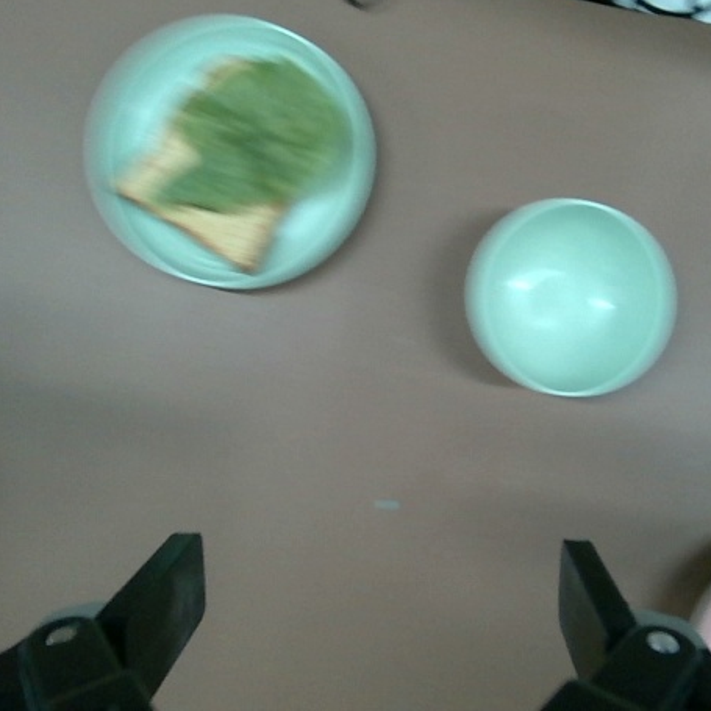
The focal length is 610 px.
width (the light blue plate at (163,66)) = 22.5 cm
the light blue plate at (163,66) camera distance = 45.4 cm
